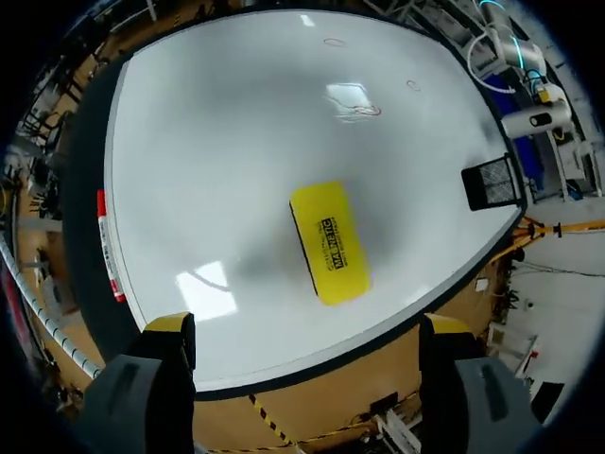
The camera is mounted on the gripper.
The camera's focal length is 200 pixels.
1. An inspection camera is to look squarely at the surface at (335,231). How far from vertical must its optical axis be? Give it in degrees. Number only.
1
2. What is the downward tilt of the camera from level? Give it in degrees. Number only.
80
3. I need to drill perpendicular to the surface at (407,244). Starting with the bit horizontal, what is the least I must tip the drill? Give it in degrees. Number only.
90
